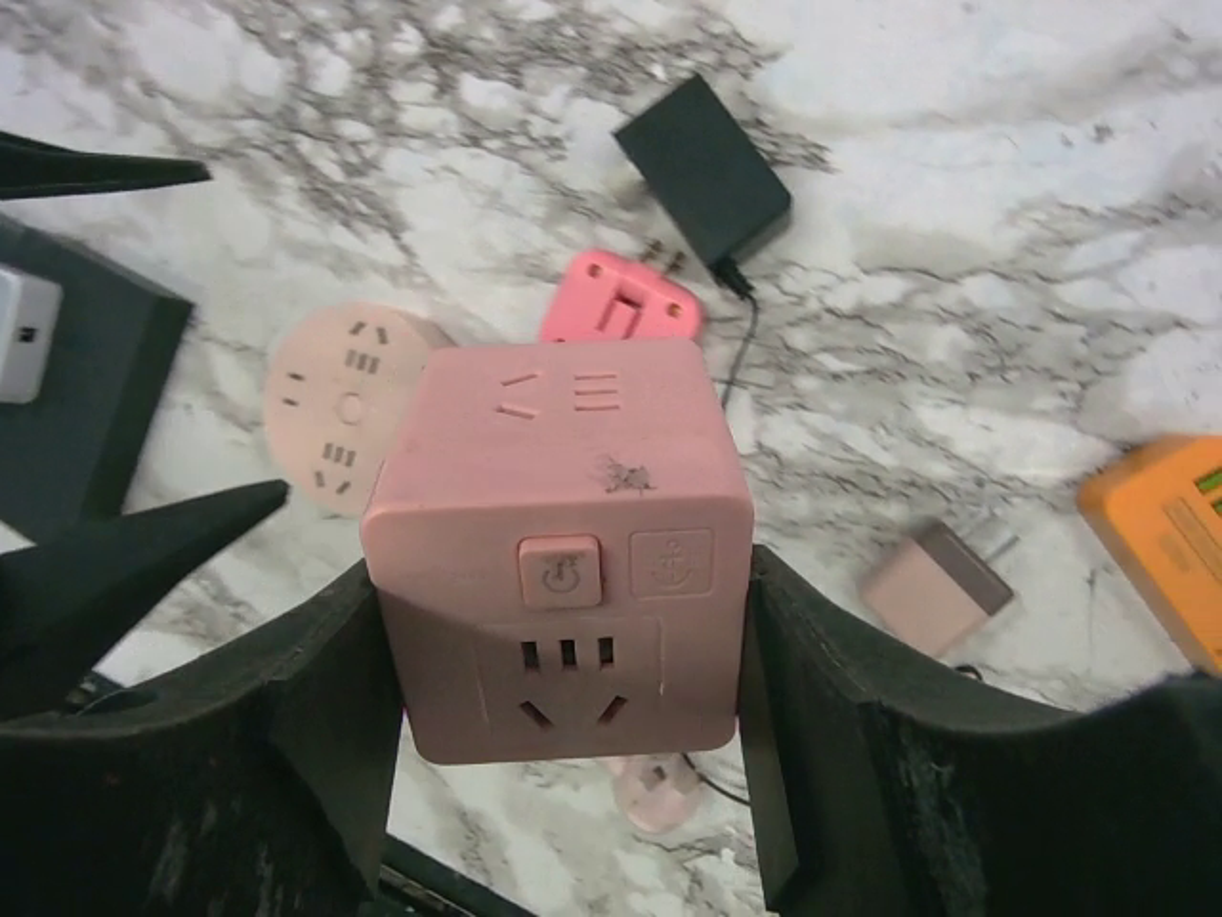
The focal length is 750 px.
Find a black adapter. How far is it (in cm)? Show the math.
Location: (707, 172)
Edge pixels: (654, 103), (759, 246)
Size in the image = √((759 − 654)² + (246 − 103)²) = 177 px
Actual size ≈ 7.4 cm
Distance from the camera = focal length × actual size / size in the image = 750 × 7.4 / 177 = 31.4 cm
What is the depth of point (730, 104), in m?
0.331
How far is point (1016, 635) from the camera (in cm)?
30.7
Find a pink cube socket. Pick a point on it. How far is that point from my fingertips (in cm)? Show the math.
Where the fingertips would meet: at (587, 562), depth ≈ 14.9 cm
Pink cube socket: at (558, 524), depth ≈ 11.0 cm
Ahead = object depth − fingertip depth = 11.0 − 14.9 = -3.9 cm
Right of the fingertips ≈ -0.3 cm
Down from the fingertips ≈ -1.1 cm
Straight-line distance = √(ahead² + right² + down²) = √((-3.9)² + (-0.3)² + (-1.1)²) = 4.1 cm
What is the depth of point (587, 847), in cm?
35.8
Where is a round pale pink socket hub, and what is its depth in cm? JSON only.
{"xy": [346, 367], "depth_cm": 35.2}
